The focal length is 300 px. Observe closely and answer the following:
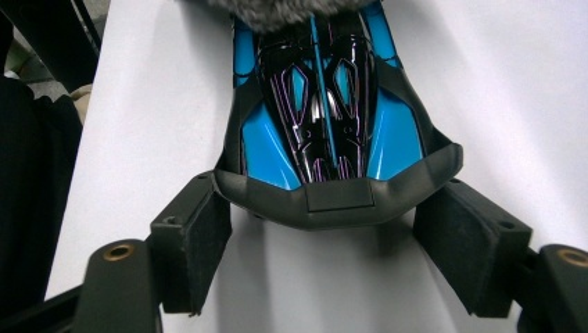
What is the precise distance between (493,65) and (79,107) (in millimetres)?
315

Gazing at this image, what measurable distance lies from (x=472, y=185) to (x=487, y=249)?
5.5 cm

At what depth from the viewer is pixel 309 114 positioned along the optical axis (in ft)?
0.272

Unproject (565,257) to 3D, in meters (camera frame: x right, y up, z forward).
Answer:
(0.052, -0.018, 0.058)

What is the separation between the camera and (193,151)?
0.126 metres

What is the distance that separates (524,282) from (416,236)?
0.042 m

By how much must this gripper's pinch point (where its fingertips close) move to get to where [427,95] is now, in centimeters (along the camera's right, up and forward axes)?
(5.0, 3.8, 2.0)

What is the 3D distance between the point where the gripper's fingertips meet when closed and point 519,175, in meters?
0.076

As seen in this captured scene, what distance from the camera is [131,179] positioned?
121 mm

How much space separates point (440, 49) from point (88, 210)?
0.170m

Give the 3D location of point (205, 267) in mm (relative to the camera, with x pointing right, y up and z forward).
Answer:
(-21, -25, 74)

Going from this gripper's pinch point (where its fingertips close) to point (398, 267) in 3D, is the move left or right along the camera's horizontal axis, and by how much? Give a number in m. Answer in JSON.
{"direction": "right", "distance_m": 0.026}

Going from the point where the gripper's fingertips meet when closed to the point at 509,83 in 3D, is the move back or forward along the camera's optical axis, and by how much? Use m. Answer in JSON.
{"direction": "forward", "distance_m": 0.020}

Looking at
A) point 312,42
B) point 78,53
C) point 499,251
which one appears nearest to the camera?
point 499,251

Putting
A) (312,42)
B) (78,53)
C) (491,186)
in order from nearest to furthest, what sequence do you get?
(312,42) < (491,186) < (78,53)

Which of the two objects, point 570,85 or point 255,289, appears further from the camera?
point 570,85

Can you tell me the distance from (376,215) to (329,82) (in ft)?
0.133

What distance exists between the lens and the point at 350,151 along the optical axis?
0.078 meters

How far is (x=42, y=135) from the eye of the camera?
212 millimetres

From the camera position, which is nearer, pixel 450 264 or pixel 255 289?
pixel 450 264

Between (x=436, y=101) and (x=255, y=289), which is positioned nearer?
(x=255, y=289)

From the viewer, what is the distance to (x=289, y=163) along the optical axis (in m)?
0.078

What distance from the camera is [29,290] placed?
16.7 cm

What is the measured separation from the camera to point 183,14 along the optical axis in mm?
168

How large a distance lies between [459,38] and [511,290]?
127 mm

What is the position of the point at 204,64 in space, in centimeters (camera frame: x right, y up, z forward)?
(-4.4, 5.0, 14.9)

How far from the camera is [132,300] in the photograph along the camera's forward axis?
4.8cm
